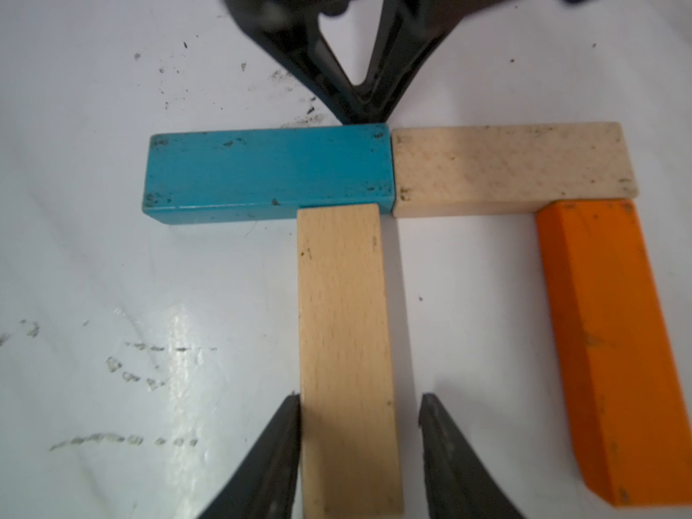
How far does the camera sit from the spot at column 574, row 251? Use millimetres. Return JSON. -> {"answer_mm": 97}
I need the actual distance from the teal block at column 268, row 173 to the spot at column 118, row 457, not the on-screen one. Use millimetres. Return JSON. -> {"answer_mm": 101}
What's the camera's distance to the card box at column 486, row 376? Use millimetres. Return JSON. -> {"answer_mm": null}
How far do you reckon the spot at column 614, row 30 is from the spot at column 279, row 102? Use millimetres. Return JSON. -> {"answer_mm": 164}
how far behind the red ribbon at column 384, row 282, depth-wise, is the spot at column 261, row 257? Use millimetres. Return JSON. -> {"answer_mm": null}
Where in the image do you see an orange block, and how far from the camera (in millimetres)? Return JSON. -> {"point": [618, 350], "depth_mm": 91}
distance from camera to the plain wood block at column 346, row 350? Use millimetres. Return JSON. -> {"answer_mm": 93}
